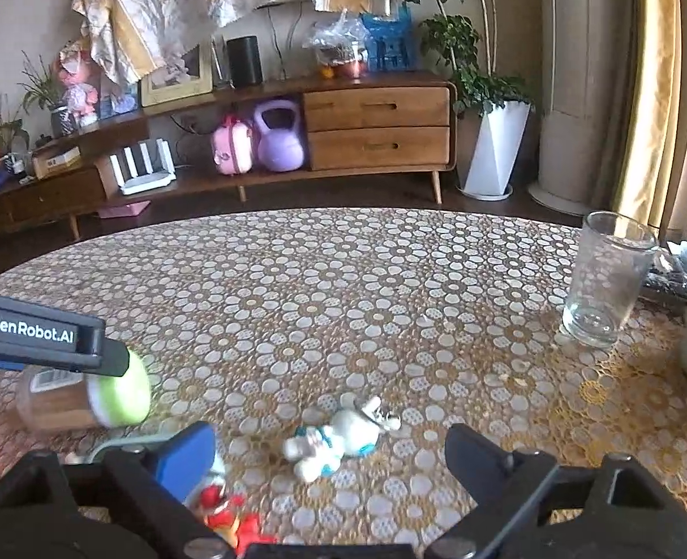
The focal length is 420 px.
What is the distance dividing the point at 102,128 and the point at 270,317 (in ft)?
5.265

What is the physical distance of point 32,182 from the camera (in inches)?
56.72

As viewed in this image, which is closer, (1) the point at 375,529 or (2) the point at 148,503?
(2) the point at 148,503

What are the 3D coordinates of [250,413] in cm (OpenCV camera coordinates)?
(-5.3, 7.6, 22.9)

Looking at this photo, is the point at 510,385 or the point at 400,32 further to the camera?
the point at 400,32

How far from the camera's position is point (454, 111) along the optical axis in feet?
4.430

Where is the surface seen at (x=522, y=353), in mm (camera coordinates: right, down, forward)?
(116, 45, 252)

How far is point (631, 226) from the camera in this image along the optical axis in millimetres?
234

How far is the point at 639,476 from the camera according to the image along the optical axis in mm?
68

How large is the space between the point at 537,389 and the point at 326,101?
132.6 cm

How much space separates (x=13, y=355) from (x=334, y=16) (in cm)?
165.9

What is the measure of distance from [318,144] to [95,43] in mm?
1065

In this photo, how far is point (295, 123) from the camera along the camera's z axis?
1431 mm

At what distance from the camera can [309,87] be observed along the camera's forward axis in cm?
135.3

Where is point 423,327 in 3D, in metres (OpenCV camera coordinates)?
(0.054, 0.032, 0.280)

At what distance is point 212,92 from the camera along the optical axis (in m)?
1.545

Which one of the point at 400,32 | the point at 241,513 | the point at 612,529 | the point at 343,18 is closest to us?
the point at 612,529

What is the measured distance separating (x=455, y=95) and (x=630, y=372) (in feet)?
4.372

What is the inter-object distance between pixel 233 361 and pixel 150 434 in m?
0.074

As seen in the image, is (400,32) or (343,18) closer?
(343,18)

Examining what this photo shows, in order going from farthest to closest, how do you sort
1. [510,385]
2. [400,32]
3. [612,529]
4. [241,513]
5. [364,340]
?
1. [400,32]
2. [364,340]
3. [510,385]
4. [241,513]
5. [612,529]

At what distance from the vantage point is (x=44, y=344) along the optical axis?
122mm

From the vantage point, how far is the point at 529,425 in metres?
0.206
